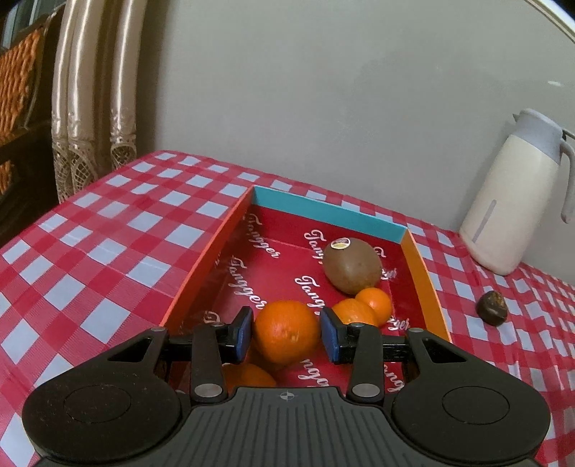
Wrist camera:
Question: Tell me the distance from the viewpoint to point (x=284, y=67). [inches] Roughly is fine. Digits only.
Answer: 15

Question: How far off is point (x=113, y=290) from point (x=370, y=117) in inches? Roughly is fine. Digits only.
Answer: 16

Question: From this vantage point, how far off is point (x=113, y=290) in inches? Roughly is fine. Digits only.
Answer: 7

